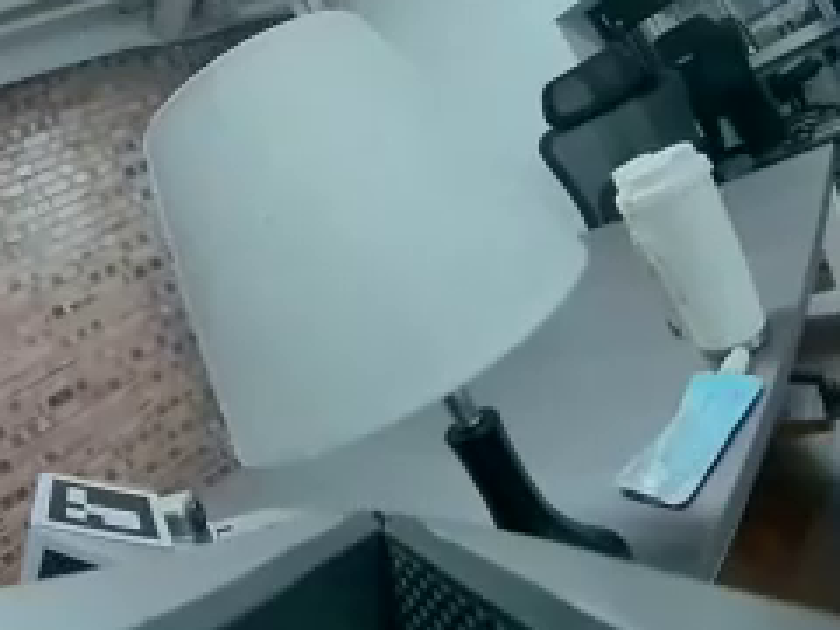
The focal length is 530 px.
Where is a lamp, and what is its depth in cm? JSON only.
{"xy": [358, 257], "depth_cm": 20.8}
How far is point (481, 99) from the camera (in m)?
2.175
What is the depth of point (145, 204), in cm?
219.2
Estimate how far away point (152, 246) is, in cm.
215.8
